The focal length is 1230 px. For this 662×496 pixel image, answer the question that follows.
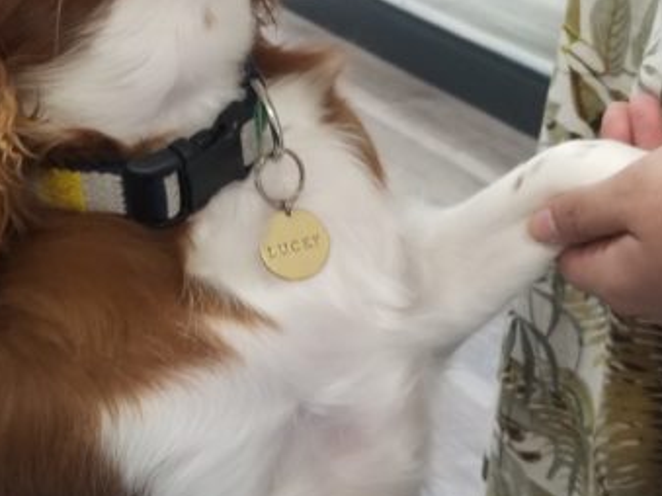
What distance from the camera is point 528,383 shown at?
4.02 ft

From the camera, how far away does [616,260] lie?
0.89 meters

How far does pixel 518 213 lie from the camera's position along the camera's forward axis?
114cm

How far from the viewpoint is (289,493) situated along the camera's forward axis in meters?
1.08

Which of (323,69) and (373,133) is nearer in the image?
(323,69)

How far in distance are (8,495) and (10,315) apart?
159 millimetres

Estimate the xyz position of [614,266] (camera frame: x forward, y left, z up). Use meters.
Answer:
(0.89, -0.20, -0.01)

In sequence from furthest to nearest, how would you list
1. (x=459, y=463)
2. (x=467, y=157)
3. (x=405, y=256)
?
(x=467, y=157) → (x=459, y=463) → (x=405, y=256)

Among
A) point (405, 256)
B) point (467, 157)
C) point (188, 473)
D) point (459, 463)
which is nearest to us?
point (188, 473)

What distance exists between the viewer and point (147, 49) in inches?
41.4

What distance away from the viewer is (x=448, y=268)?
119 centimetres

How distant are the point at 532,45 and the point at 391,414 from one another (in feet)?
6.75

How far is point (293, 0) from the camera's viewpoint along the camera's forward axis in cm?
355

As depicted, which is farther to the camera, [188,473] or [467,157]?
[467,157]

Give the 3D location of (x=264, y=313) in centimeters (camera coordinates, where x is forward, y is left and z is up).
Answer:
(107, 6, -6)

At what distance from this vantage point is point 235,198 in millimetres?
1077

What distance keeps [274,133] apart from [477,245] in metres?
0.22

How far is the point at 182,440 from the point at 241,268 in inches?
6.4

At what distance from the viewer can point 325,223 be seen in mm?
1128

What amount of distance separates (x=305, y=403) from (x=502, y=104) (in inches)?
77.9

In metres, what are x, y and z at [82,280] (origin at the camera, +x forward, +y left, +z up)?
(1.02, 0.21, -0.03)

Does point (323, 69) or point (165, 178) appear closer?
point (165, 178)

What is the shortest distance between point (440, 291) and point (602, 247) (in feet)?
0.89
